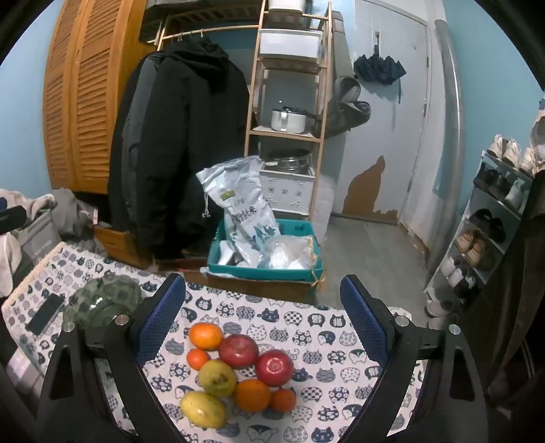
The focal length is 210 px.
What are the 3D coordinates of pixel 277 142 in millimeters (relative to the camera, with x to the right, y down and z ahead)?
(69, -392, 1014)

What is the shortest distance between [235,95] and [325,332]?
922 mm

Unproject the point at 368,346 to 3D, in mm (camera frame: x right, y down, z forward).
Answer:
(47, 56, 73)

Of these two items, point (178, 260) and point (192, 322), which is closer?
point (192, 322)

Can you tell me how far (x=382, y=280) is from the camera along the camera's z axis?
3.540ft

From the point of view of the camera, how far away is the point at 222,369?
26.5 centimetres

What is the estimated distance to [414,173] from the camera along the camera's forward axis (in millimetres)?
1439

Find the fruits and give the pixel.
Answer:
(218,378)

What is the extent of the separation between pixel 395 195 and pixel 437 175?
0.439 meters

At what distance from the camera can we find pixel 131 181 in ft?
2.042

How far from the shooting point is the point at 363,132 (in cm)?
137.5

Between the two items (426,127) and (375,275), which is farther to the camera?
(426,127)

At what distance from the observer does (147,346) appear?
0.065m

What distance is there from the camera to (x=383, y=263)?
1.212 metres

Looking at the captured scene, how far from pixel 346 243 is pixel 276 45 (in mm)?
1270

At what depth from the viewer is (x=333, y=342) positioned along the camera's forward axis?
1.249 ft

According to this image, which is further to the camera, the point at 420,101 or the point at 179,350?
the point at 420,101

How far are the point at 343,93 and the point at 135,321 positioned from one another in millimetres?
936
